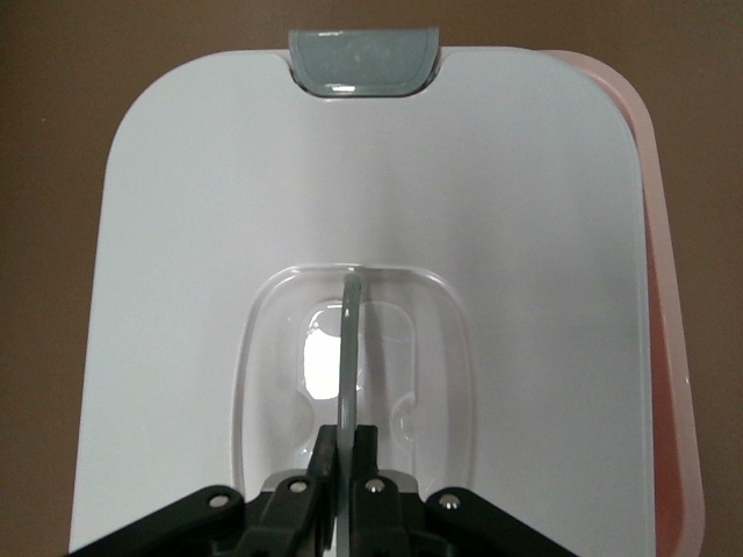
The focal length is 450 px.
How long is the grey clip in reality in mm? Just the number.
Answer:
58
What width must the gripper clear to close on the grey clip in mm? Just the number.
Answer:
26
